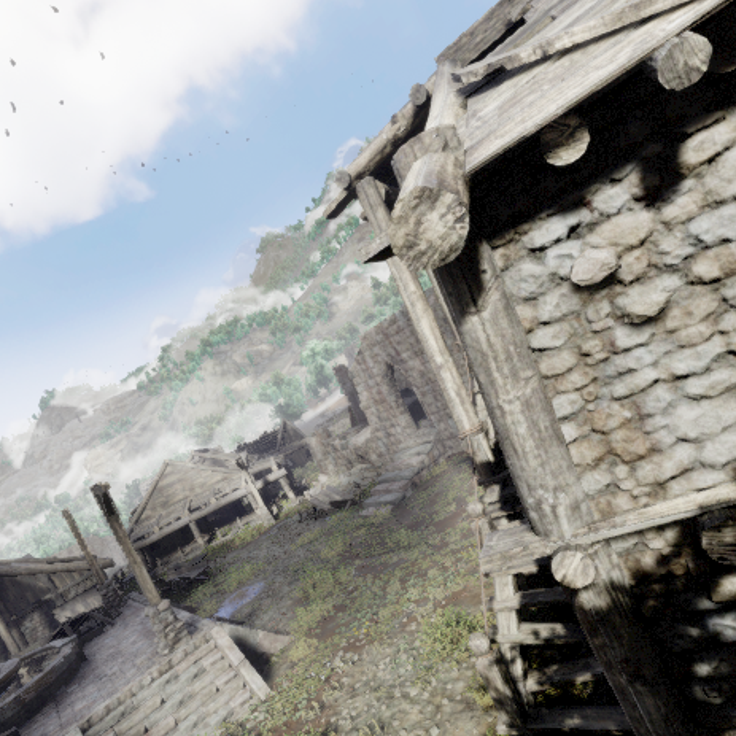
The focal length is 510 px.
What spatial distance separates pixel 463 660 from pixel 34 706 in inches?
462

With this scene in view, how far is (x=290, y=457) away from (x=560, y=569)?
55.7 metres

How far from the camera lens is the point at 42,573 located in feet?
85.0

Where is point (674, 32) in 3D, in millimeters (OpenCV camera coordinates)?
(1683, -1840, 3146)

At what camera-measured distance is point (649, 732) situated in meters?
4.02

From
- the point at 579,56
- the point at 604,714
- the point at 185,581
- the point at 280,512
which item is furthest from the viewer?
the point at 280,512

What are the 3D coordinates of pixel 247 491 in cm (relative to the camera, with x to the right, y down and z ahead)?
(-815, 837, 3291)

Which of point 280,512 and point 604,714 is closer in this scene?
point 604,714

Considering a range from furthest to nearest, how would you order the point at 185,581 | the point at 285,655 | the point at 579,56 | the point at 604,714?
the point at 185,581 > the point at 285,655 > the point at 604,714 > the point at 579,56

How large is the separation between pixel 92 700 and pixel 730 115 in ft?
51.1

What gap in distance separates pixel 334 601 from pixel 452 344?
12008 millimetres

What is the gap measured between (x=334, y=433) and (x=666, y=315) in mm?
74391

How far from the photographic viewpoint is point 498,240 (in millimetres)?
4213

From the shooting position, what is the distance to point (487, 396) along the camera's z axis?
4304 mm

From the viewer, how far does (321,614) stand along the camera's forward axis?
560 inches

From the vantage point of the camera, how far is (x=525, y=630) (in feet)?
25.1

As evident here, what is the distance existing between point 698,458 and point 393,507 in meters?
19.3

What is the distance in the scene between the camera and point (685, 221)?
3.74 metres

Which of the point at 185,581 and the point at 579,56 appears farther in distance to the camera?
the point at 185,581

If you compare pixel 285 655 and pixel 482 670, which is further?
pixel 285 655

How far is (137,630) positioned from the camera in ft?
51.5

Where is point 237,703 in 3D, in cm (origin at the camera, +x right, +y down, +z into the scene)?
(-306, 787, 1107)

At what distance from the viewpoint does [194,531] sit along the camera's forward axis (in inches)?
1254
